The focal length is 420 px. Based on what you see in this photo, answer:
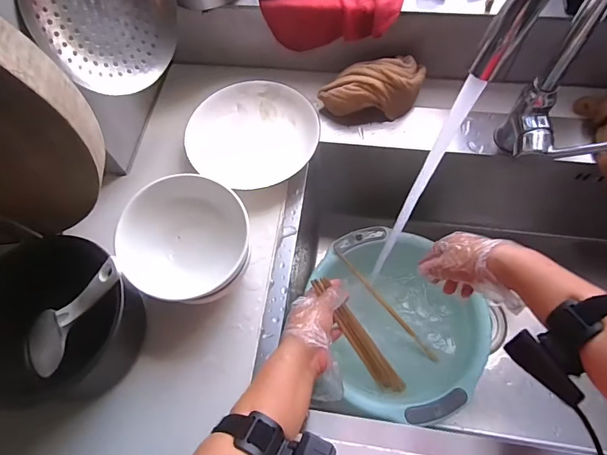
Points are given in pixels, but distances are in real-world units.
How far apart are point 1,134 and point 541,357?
517 mm

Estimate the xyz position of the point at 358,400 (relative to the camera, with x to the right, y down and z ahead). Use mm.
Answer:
(72, 226, 548)

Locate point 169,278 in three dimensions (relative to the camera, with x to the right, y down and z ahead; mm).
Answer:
(-145, 55, 449)

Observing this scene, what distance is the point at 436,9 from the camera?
1.803 ft

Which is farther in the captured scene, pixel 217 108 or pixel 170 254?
pixel 217 108

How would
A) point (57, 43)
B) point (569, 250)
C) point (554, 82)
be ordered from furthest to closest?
point (569, 250) → point (554, 82) → point (57, 43)

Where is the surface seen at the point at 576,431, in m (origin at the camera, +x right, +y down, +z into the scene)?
(0.383, 0.286, 0.593)

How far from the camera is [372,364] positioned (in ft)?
1.98

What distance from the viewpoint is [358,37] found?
56.2 cm

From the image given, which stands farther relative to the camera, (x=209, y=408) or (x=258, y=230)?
(x=258, y=230)

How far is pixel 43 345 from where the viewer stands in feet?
1.52

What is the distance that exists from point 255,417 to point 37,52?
0.35 m

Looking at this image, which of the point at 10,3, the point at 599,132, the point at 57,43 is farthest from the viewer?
the point at 599,132

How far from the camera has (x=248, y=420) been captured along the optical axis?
383mm

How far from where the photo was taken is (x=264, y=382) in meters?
0.42

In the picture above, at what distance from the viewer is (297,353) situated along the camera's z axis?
0.44 metres

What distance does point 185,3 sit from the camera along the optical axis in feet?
1.83

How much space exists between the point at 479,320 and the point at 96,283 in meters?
0.50

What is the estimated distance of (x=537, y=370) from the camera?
38.7 cm

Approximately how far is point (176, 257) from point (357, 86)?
33.0 cm

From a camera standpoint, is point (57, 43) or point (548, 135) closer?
point (57, 43)

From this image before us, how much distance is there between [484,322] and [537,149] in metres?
0.25

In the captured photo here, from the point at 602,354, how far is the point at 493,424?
1.189ft
